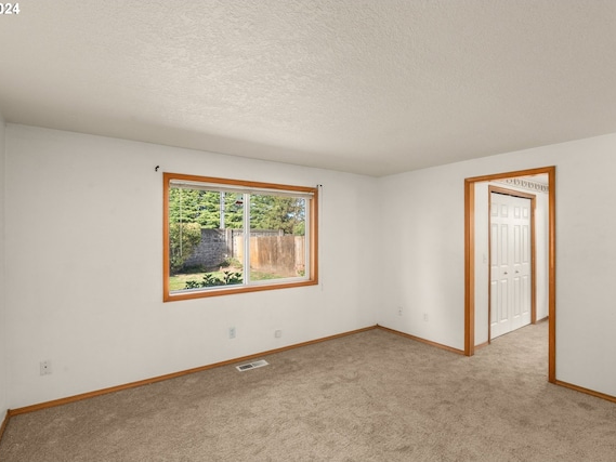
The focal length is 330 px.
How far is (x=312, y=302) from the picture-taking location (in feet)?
14.6

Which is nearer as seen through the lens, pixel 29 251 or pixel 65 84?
pixel 65 84

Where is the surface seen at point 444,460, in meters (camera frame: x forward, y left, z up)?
(2.10, -0.88, -1.48)

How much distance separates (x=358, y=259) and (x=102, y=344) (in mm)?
3314

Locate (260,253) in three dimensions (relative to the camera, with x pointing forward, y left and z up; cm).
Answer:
(419, 60, -29)

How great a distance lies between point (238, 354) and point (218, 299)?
2.29 feet

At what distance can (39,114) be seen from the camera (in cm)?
254

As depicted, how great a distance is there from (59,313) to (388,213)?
4.10 meters

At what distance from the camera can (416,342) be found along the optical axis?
4.45 m

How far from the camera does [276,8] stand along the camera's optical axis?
51.9 inches

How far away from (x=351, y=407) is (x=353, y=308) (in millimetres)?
2150

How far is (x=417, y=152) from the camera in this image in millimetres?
3600

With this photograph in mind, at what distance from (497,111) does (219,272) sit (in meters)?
3.18

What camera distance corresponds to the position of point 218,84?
6.65ft

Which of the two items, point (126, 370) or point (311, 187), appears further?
point (311, 187)

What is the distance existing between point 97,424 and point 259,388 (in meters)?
1.28

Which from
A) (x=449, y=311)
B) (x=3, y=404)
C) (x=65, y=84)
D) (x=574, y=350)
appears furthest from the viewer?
(x=449, y=311)

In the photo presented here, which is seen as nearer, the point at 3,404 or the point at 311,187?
the point at 3,404

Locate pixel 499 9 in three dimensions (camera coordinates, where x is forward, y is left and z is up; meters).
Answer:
(1.31, -0.78, 0.90)

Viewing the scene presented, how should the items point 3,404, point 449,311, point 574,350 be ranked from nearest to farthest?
point 3,404, point 574,350, point 449,311

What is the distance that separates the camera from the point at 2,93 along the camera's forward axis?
2187 millimetres

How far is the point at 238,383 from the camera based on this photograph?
3247 millimetres

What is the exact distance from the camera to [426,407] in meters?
2.74
